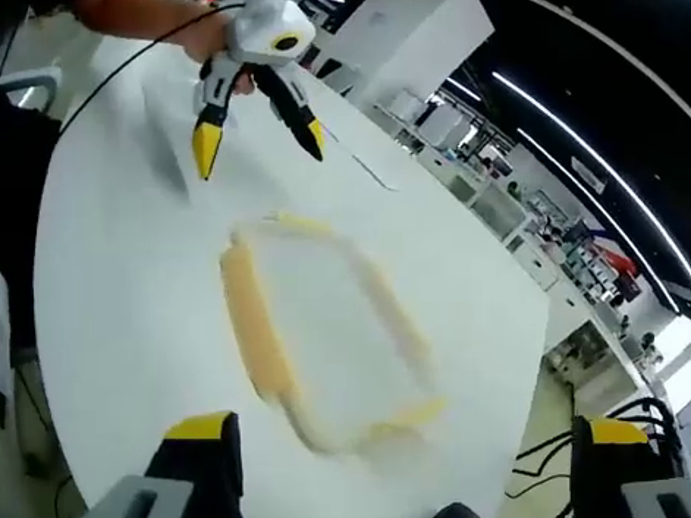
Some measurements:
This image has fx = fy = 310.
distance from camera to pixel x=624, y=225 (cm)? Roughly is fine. 377 cm
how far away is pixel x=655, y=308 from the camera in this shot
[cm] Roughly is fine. 342 cm
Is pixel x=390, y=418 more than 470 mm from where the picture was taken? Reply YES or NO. NO
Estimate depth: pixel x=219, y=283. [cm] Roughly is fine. 21 cm
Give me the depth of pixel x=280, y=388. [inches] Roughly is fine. 7 in
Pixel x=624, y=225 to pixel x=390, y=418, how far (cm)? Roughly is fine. 601 cm
